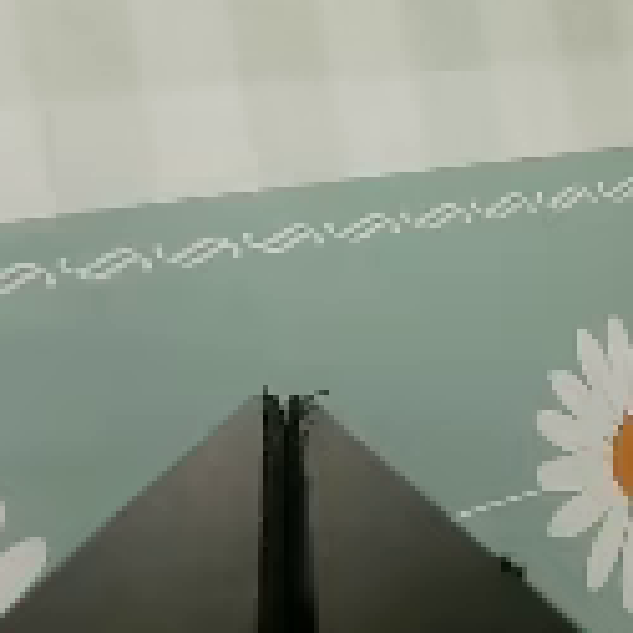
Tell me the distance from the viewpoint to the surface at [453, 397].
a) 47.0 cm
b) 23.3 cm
a
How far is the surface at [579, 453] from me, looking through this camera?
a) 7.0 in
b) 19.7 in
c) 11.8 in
b
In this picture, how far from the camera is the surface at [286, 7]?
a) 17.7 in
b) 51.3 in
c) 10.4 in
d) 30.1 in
a
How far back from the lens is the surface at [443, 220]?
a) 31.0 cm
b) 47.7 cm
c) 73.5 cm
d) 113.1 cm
b
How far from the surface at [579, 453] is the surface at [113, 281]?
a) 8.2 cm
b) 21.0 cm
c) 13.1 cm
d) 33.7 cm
b
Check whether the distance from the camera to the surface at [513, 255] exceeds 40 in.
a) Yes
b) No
b
